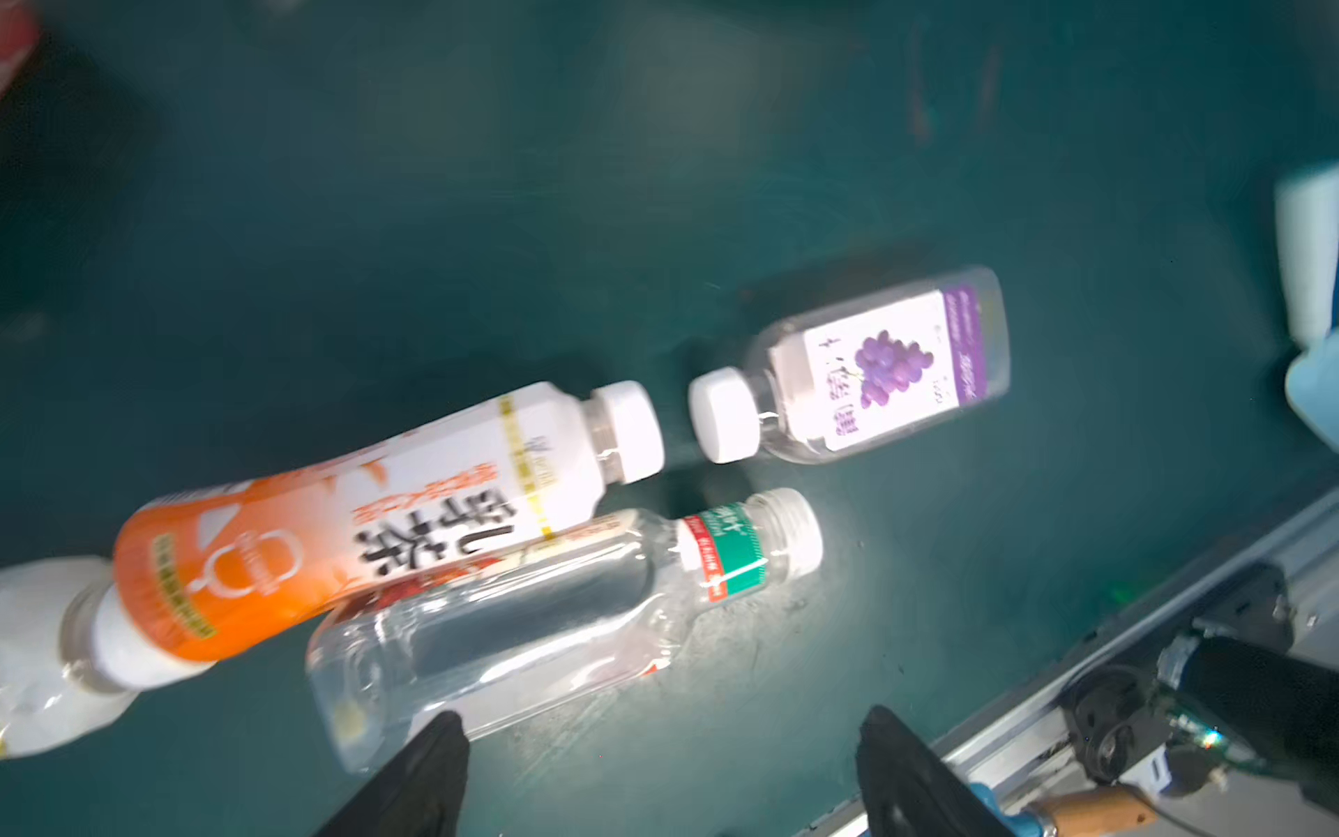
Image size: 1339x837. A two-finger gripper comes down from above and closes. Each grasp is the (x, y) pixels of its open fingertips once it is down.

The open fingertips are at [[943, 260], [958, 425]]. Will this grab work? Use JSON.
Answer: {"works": false, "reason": "off_balance"}

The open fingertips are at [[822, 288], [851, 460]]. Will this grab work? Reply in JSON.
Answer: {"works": true}

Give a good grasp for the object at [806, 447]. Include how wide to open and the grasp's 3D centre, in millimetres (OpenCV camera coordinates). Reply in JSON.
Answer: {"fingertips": [[814, 287], [849, 463]], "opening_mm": 88, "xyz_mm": [89, -37, 244]}

